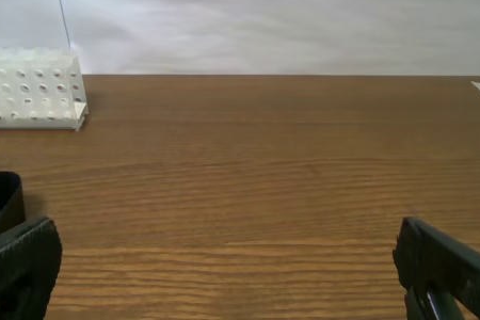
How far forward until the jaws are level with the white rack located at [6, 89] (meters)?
0.299 m ahead.
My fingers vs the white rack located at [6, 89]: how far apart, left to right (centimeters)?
About 29.3 cm to the left.
